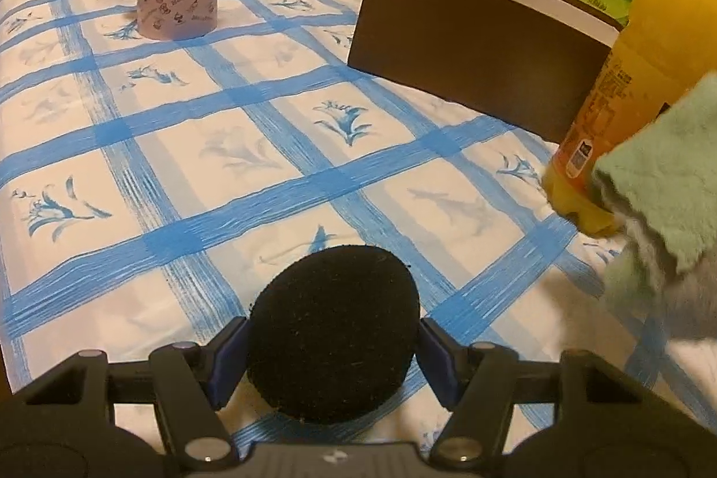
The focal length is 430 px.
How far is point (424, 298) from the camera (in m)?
0.233
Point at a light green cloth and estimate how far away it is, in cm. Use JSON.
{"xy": [687, 239], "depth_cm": 14.4}
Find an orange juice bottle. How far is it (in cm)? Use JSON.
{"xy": [681, 29], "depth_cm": 19.7}
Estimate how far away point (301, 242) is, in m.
0.242
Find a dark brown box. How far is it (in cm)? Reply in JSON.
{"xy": [463, 29], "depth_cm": 34.4}
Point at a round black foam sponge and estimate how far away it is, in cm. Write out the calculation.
Location: (335, 323)
Opposite edges: (329, 422), (337, 246)
Apparent span = √((337 - 329)² + (422 - 246)²) = 176 px
Real span ≈ 6.0 cm
Distance = focal length × real span / apparent span = 430 × 6.0 / 176 = 14.7 cm
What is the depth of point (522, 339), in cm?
22.6
